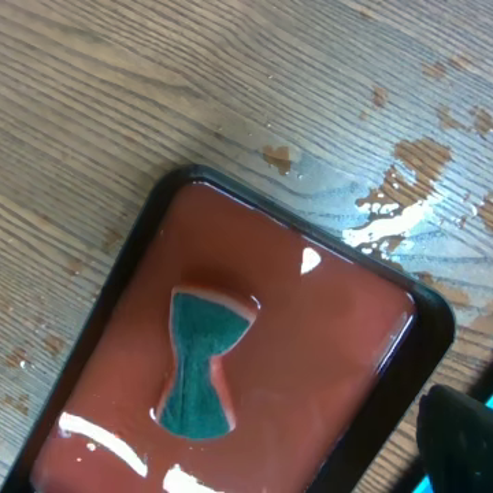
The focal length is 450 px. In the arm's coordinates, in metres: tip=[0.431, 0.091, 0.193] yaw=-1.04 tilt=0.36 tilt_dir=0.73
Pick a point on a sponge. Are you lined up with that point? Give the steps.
Sponge: pixel (210, 315)
Going straight down, the gripper lands at: (225, 270)
Offset right in the picture ≈ -0.008 m
Offset up in the picture ≈ -0.023 m
Picture right, in the arm's axes = (cos(yaw), sin(yaw)) = (cos(-1.04), sin(-1.04)) = (0.506, -0.862)
Picture up, in the arm's axes = (-sin(yaw), cos(yaw)) = (0.862, 0.506)
Move = offset right · picture right + offset up · picture up = -0.008 · (0.506, -0.862) + (-0.023) · (0.862, 0.506) = (-0.024, -0.005) m
New position = tip + move = (0.431, 0.091) + (-0.024, -0.005) = (0.407, 0.086) m
Length of the move = √((-0.024)² + (-0.005)²) = 0.025 m
Lined up (within 0.02 m)? 0.025 ≥ 0.02, so no
